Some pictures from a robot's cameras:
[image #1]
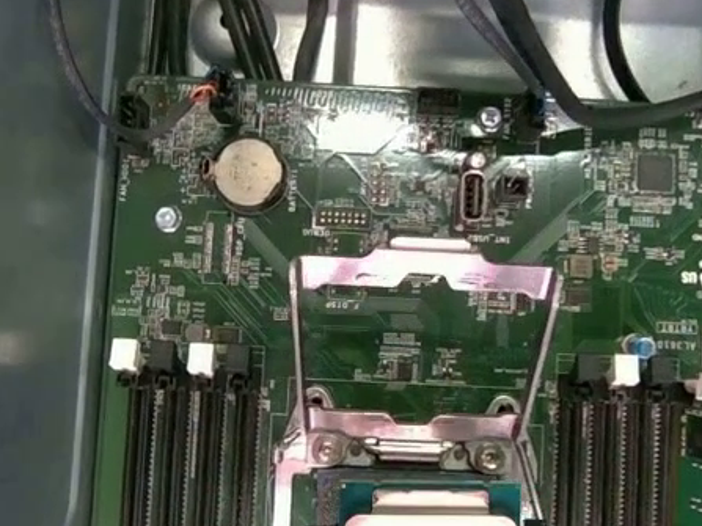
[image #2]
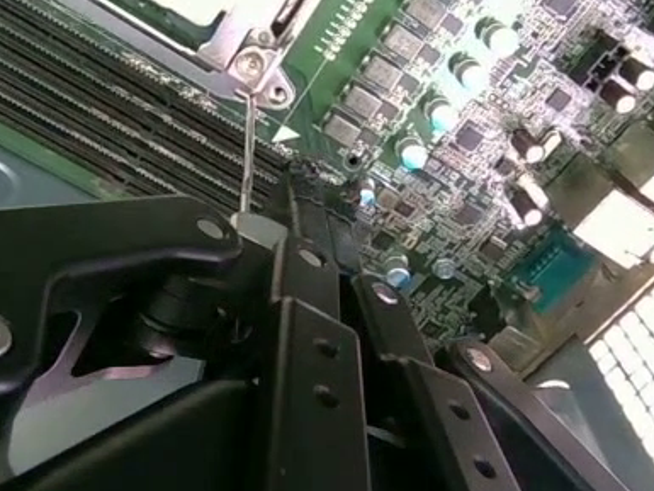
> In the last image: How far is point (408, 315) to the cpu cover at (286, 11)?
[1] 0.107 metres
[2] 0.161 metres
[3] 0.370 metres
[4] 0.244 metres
[1]
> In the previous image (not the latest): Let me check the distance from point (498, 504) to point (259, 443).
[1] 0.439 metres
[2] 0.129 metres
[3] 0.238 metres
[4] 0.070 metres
[4]
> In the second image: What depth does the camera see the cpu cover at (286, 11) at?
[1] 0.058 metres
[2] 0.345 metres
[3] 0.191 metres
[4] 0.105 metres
[3]
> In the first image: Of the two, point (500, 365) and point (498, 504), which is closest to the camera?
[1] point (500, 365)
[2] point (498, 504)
[2]
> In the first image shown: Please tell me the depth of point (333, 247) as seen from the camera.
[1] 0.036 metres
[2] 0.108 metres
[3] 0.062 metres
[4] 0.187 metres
[4]
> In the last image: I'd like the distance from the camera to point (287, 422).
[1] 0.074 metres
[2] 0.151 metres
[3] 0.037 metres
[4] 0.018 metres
[1]
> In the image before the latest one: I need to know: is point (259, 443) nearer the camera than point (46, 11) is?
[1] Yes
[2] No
[2]
